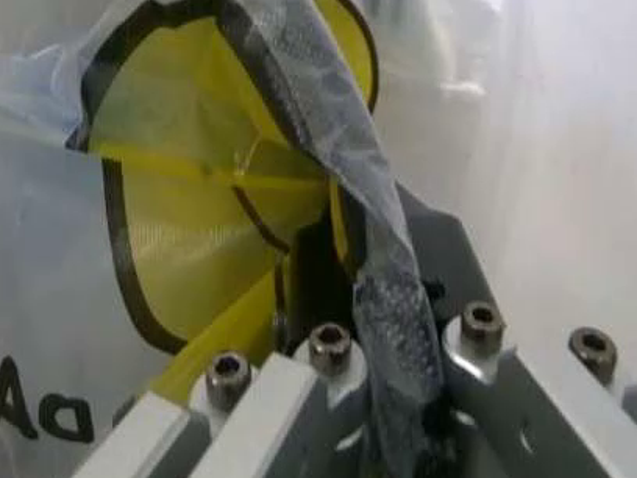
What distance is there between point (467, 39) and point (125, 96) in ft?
0.917

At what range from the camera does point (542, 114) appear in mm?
373

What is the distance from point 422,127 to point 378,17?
0.068 meters

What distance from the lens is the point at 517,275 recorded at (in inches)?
15.96

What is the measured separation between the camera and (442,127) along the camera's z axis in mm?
364

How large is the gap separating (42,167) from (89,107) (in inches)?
0.84

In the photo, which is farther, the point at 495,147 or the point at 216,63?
the point at 495,147

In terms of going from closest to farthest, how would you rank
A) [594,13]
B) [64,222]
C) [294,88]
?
[294,88]
[64,222]
[594,13]

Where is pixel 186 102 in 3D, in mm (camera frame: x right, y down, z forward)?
(-36, -28, 137)

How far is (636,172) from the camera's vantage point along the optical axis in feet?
1.202

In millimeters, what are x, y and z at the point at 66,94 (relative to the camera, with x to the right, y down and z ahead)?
(-70, -30, 138)

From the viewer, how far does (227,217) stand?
140 millimetres

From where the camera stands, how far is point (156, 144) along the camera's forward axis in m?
0.139

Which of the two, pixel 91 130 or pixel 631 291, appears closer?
pixel 91 130

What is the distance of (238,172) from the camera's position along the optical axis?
0.137m

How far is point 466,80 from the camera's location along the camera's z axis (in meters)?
0.355

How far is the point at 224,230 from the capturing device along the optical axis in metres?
0.142

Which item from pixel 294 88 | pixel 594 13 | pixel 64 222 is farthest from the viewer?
pixel 594 13

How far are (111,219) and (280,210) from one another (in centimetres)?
5.1

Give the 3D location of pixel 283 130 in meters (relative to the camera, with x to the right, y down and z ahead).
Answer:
(-0.008, -0.020, 0.120)

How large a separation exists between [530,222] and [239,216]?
0.312 m

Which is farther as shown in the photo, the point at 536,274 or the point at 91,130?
the point at 536,274

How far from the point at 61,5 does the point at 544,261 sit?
364 millimetres
